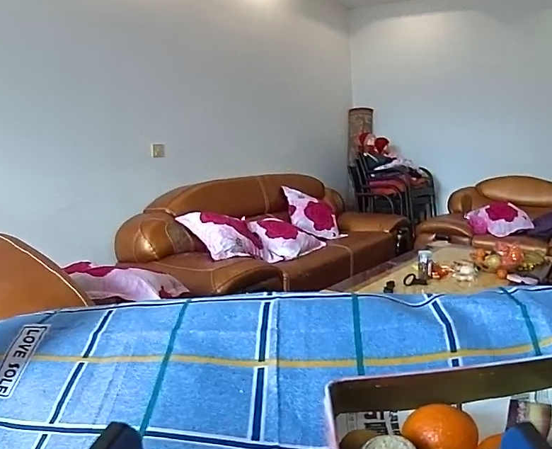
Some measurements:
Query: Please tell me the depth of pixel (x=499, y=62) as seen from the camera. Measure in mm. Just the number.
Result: 3632
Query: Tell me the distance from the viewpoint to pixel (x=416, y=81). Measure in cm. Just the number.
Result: 415.6
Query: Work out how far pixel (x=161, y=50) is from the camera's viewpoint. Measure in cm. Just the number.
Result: 269.9
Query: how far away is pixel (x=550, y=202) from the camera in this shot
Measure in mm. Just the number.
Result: 3110
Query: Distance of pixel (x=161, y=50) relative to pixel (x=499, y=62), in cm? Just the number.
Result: 306.4
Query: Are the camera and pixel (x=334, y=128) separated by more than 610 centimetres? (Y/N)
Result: N.
